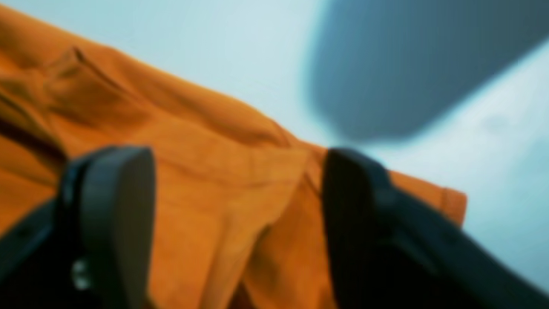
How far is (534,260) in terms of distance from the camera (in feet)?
0.621

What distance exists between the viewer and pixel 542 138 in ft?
0.664

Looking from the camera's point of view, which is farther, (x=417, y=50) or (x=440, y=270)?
(x=417, y=50)

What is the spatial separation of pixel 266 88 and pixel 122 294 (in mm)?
150

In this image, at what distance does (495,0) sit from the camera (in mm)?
221

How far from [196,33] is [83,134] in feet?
0.272

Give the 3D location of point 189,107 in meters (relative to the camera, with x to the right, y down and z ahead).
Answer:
(-0.041, -0.022, 0.194)

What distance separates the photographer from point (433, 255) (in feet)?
0.229

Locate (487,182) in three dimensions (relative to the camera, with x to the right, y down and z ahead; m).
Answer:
(0.098, 0.014, 0.199)

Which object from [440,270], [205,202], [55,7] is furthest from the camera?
[55,7]

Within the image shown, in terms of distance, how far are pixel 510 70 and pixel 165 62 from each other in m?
0.172

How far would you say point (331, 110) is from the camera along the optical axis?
21.1cm

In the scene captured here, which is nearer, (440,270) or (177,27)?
(440,270)

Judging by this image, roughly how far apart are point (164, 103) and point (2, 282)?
5.68 inches

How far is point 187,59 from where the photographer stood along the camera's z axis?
0.222 metres

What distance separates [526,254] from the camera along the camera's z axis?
0.190 metres

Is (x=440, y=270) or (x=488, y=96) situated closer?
(x=440, y=270)

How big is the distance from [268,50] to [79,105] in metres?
0.099

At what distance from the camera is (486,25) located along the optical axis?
21.8 centimetres

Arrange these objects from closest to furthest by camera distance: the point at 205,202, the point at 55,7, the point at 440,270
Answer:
the point at 440,270, the point at 205,202, the point at 55,7

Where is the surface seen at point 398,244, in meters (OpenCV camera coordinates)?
(0.022, 0.017, 0.075)

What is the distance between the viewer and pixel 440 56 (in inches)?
8.46

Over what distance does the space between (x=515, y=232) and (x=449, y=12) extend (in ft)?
0.365
